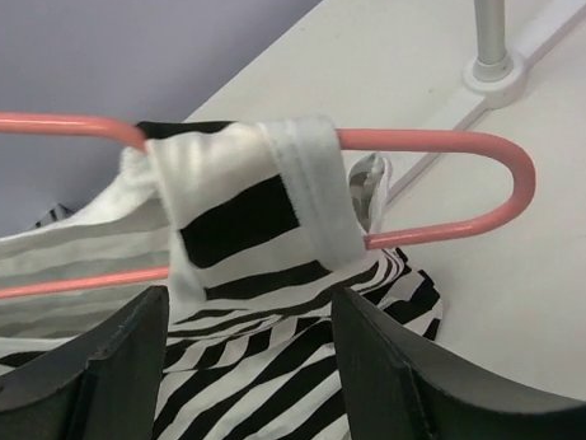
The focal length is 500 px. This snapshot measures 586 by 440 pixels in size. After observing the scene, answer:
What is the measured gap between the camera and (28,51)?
22.79 inches

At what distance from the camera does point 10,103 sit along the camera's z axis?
605 millimetres

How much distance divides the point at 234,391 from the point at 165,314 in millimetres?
360

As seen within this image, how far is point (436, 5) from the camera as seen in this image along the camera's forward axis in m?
0.621

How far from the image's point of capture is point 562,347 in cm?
39.6

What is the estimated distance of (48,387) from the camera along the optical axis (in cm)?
7.3

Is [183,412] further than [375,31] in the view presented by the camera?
No

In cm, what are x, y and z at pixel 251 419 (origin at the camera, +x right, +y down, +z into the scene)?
(-3.8, 18.0, 44.4)

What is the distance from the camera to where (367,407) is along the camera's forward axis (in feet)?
0.348

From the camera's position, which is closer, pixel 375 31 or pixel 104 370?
pixel 104 370

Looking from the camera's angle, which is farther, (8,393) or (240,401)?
(240,401)

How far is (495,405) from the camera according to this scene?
0.066 metres

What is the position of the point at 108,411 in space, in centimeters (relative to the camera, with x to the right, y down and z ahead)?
(-3.3, 3.5, 8.7)

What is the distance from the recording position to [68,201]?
0.742 metres

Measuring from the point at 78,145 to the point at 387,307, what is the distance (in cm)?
49.9

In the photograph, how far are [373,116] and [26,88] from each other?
0.430 m

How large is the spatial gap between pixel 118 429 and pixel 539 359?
0.385 metres

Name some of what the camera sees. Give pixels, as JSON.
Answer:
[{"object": "strap", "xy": [251, 197]}]
